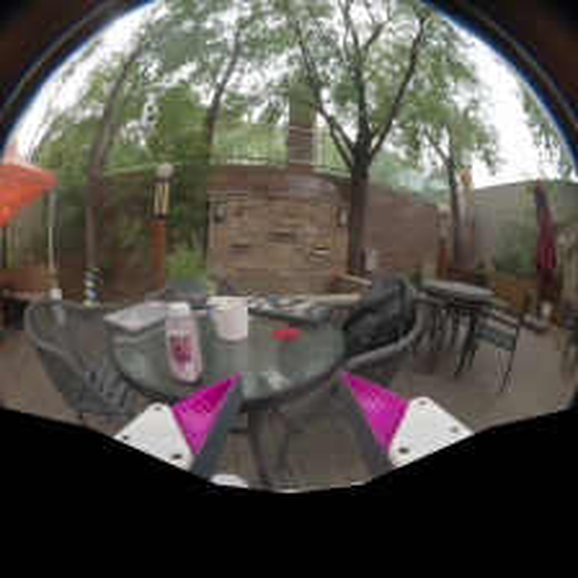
What distance is the dark bag @ 383,316 from the camera at? I need it in cm. Leave out the unit. Answer: 77.3
I'd like the distance from the camera to the white cup @ 230,318. I need it in cm. Leave out the unit. Answer: 61.7
Tell me the distance between the camera and the spot at pixel 269,328. I need it in cm. Leave out the unit. Answer: 74.1
